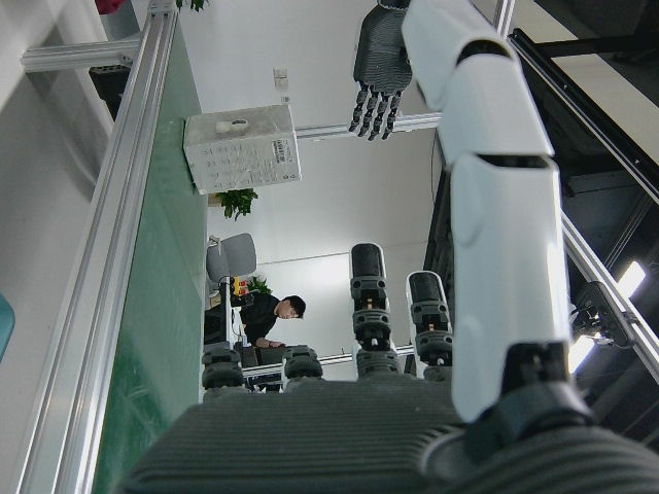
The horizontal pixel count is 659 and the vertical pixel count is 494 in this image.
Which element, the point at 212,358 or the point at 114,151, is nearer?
the point at 212,358

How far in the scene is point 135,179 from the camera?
22.81 inches

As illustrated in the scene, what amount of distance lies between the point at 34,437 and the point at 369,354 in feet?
0.942

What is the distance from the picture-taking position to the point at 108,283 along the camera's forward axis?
1.535 feet

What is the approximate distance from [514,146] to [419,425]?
113 millimetres

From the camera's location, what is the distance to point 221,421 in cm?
11.5

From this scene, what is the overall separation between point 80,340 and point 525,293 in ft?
1.323

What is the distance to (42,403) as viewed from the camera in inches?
14.66

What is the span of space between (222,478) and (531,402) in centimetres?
6.8

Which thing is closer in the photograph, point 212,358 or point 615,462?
point 615,462

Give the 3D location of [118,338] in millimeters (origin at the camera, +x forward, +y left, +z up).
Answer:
(430, 191, -79)

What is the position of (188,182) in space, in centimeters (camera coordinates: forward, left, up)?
(90.7, 27.0, 12.9)

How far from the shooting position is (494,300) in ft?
0.397

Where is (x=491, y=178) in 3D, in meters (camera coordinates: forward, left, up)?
(0.168, -0.057, 0.025)

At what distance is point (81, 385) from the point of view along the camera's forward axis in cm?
38.6

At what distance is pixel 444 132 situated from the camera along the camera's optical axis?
20.2cm

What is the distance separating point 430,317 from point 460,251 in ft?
0.305

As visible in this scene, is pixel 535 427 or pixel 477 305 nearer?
pixel 535 427

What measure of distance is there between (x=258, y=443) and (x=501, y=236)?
10.1 centimetres

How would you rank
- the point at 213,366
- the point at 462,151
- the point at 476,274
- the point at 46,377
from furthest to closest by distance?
the point at 46,377 > the point at 213,366 > the point at 462,151 > the point at 476,274

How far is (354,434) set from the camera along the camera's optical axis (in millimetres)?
109

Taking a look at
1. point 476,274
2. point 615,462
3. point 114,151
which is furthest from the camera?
point 114,151

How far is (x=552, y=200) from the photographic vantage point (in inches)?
6.62
